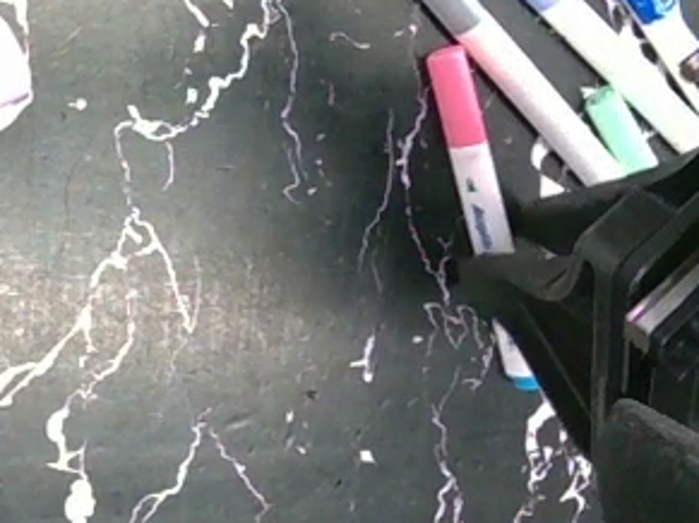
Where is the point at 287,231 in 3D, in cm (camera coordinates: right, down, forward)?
(-1.9, -0.9, 31.6)

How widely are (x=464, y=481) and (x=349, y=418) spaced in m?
0.057

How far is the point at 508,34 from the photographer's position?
1.081 ft

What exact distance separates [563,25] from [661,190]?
0.277 feet

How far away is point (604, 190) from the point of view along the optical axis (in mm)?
318

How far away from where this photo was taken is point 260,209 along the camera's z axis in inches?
12.23

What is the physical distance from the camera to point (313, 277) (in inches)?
12.75

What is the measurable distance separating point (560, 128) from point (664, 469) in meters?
0.237

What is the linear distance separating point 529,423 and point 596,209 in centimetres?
9.9

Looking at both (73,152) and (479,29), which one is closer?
(73,152)

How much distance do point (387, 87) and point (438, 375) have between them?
100mm

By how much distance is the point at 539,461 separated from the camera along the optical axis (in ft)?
1.270

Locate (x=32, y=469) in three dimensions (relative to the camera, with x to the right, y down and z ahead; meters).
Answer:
(-0.091, 0.060, 0.294)

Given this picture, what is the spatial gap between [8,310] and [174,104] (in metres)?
0.073

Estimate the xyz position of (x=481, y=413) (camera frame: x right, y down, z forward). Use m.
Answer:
(0.046, 0.054, 0.369)

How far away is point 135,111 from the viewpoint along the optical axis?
0.286 metres

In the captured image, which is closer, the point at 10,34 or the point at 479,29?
the point at 10,34

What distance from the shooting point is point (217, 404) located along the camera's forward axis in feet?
1.043

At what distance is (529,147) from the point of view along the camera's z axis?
1.158 feet

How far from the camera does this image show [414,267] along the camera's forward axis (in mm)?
341
